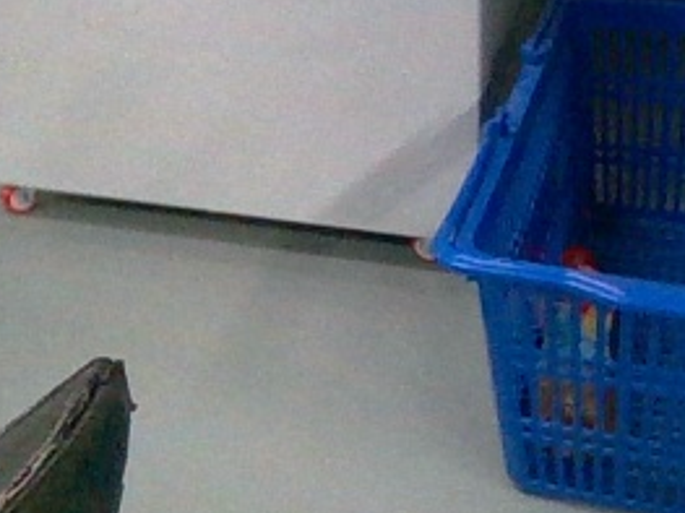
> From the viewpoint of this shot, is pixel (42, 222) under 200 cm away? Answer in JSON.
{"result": true}
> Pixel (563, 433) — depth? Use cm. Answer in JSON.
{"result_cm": 72.5}
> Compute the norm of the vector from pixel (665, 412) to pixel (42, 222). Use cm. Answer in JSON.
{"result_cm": 66.9}
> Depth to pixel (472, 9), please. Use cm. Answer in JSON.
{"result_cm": 80.6}
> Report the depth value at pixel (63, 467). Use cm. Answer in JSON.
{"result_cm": 9.0}
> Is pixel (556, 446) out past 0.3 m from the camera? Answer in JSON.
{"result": true}
